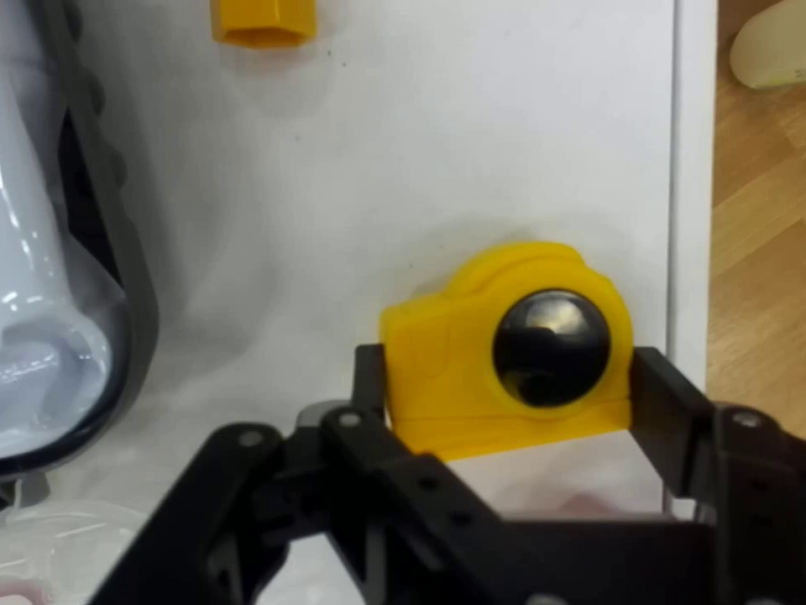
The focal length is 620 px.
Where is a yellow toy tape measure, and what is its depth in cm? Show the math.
Location: (510, 345)
Endpoints: (488, 250), (523, 446)
Size in the image = √((523 - 488)² + (446 - 250)²) = 199 px
Real size ≈ 5.1 cm
Distance = focal length · real size / size in the image = 620 · 5.1 / 199 = 15.9 cm
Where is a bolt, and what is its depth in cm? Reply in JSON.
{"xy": [248, 438], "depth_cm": 11.2}
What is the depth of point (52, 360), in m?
0.15
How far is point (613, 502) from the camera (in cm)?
18.9
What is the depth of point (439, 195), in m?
0.18
